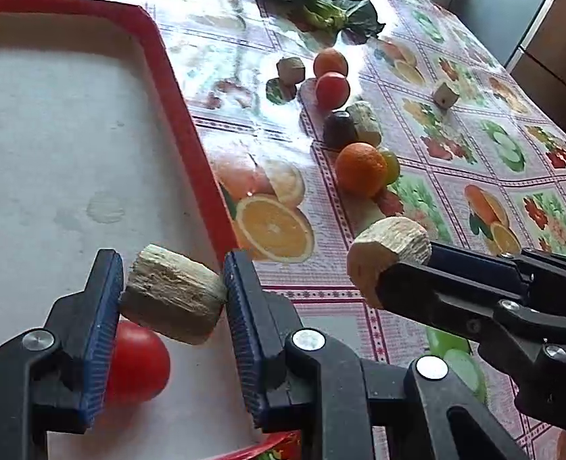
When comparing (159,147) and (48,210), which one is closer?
(48,210)

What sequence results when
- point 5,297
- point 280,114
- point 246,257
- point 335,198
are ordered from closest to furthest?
point 246,257
point 5,297
point 335,198
point 280,114

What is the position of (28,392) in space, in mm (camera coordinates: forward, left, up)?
(62, 43, -32)

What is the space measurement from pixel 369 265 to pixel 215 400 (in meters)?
0.084

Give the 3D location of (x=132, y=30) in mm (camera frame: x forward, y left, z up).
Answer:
(272, 109, 150)

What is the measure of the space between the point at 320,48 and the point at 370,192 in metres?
0.216

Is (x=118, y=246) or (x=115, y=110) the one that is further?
(x=115, y=110)

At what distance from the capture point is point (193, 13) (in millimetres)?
356

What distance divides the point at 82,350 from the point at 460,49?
710mm

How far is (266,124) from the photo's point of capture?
298mm

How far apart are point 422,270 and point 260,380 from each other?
0.265ft

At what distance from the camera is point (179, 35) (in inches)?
12.69

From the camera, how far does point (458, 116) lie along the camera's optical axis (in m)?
0.485

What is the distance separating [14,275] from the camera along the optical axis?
152 mm

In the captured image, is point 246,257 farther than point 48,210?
No

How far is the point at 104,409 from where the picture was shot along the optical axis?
0.143 metres

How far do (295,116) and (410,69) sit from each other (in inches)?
10.25

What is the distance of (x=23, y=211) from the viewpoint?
170mm

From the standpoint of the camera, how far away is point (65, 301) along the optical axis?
0.092 m

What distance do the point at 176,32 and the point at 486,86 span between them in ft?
1.646

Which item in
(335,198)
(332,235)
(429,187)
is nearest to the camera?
(332,235)

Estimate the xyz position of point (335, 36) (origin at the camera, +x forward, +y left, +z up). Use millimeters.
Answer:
(451, -70, 221)

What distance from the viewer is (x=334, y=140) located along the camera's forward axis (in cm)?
30.8
